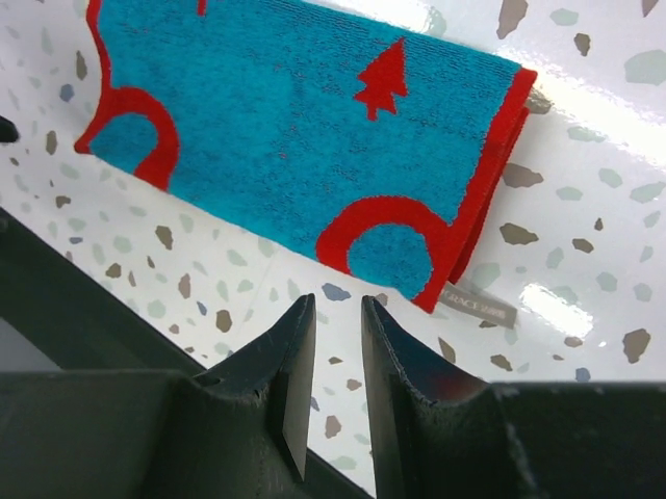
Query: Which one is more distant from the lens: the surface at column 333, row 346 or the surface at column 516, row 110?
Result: Looks like the surface at column 333, row 346.
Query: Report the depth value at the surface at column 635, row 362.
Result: It's 21.2 cm away.
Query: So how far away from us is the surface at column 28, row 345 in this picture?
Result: 40.6 cm from the camera.
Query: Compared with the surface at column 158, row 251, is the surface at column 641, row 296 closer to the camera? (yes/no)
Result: yes
